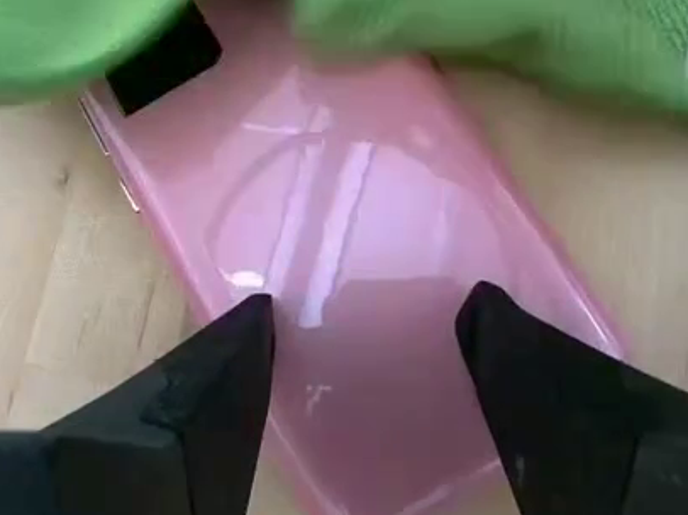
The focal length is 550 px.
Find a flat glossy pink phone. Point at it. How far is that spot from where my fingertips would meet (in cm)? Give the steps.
Where the fingertips would meet: at (377, 321), depth ≈ 11.0 cm
Flat glossy pink phone: at (356, 254), depth ≈ 11.5 cm
Forward = object depth - fingertip depth = 11.5 - 11.0 = 0.5 cm
Right of the fingertips ≈ -0.4 cm
Down from the fingertips ≈ -1.3 cm
Straight-line distance = sqrt(forward^2 + right^2 + down^2) = sqrt(0.5^2 + (-0.4)^2 + (-1.3)^2) = 1.4 cm
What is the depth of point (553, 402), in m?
0.075
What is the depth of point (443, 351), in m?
0.111
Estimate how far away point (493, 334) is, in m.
0.093
